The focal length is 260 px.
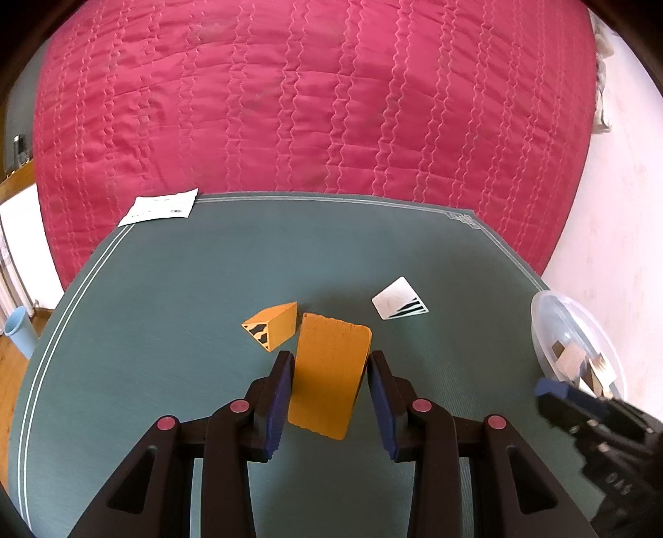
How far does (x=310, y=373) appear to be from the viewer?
4.37 inches

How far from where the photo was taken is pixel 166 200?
39.3 cm

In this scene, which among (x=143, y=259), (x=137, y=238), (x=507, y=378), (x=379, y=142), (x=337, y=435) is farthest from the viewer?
(x=379, y=142)

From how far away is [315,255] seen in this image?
320 mm

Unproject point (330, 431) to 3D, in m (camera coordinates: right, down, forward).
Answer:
(-0.001, 0.067, 0.110)

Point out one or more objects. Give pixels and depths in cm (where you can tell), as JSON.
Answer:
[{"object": "white striped wedge", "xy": [400, 304], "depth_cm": 24.5}, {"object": "orange wedge", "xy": [274, 327], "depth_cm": 18.9}, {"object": "green mat", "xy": [166, 331], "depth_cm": 20.0}, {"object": "orange rounded block", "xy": [327, 381], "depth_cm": 10.9}, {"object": "white paper", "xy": [160, 207], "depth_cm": 37.2}, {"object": "light blue cup", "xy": [21, 331]}]

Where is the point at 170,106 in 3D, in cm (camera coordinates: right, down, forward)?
(-31.0, -35.3, 32.0)

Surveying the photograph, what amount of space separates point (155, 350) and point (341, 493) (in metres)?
0.188

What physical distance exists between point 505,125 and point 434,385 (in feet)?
2.059

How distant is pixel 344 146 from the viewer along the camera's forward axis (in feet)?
1.456

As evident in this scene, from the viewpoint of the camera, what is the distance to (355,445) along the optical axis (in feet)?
0.503

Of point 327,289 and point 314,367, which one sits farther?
point 327,289

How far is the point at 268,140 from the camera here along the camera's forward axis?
412 mm

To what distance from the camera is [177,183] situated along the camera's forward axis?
1.371 feet

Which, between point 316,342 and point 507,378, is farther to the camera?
point 507,378

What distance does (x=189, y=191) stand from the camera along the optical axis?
1.379ft

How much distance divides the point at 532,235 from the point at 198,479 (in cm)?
95.0

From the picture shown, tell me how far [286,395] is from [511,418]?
0.210m
